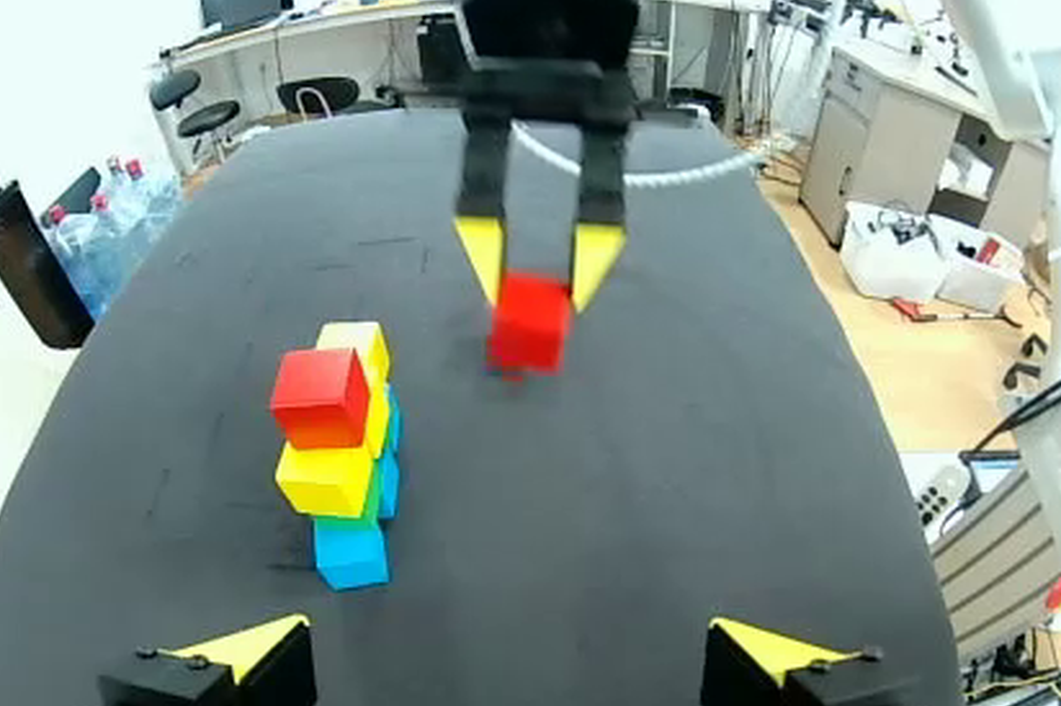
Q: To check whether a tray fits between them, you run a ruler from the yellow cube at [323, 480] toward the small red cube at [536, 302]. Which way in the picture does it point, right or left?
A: Right
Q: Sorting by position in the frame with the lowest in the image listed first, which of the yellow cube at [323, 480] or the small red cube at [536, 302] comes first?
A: The yellow cube
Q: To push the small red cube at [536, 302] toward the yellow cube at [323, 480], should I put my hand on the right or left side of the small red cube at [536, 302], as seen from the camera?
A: Right
